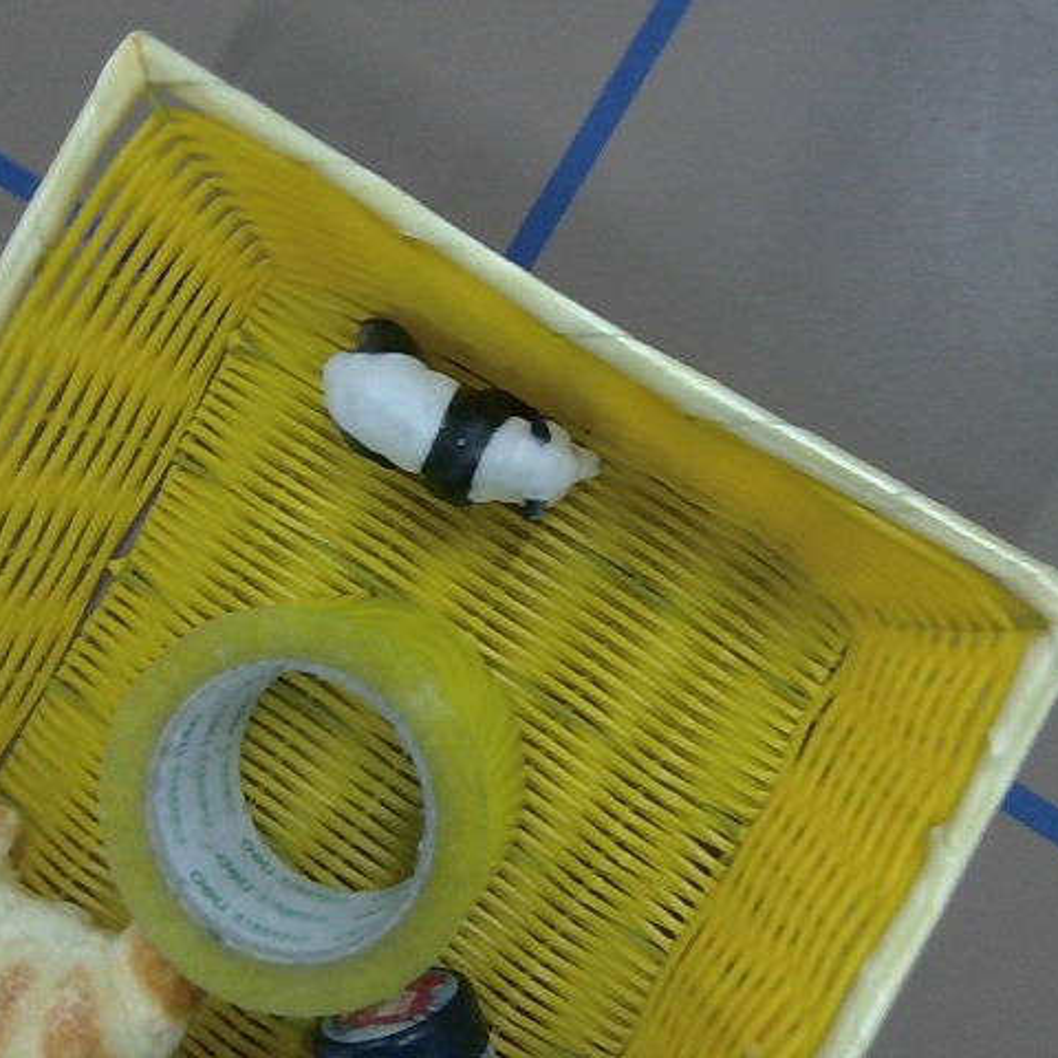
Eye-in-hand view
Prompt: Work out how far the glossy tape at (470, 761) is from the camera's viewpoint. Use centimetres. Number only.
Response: 27

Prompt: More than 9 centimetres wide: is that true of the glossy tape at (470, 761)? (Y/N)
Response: Y

